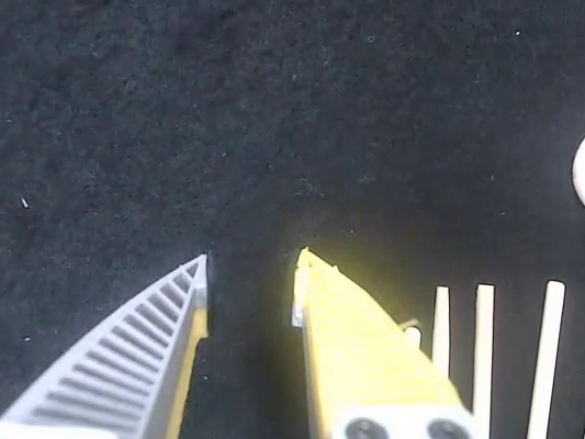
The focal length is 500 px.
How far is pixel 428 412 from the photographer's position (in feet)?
0.27

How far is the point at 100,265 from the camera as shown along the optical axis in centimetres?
16.1

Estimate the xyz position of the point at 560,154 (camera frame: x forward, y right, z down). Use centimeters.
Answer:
(19.8, 10.3, -2.5)

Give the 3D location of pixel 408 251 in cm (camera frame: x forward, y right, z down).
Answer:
(18.2, 4.2, 1.2)

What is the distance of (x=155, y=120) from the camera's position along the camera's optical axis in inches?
6.61

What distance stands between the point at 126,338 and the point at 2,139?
0.10 meters

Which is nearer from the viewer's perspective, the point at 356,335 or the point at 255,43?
the point at 356,335

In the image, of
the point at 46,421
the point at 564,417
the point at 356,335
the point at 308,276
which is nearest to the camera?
the point at 46,421

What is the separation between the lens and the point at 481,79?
194 mm

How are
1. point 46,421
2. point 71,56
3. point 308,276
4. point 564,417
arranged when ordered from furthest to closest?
point 564,417, point 71,56, point 308,276, point 46,421

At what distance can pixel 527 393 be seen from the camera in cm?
18.7

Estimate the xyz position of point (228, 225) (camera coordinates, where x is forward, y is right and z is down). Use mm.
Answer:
(170, -22, 2)

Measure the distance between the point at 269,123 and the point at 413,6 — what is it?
0.07 m

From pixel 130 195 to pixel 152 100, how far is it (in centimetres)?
3.4

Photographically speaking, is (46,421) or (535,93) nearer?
(46,421)

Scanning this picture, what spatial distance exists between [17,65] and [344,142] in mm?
115

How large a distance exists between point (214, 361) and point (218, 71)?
0.326 feet

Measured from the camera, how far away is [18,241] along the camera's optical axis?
15.6 centimetres

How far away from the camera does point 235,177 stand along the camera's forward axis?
17.2 cm

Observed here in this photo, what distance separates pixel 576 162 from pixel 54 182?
0.625 ft

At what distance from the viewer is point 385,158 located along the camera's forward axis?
0.602ft

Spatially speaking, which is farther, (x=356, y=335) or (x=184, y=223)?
(x=184, y=223)

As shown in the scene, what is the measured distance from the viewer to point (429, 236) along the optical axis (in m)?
0.18
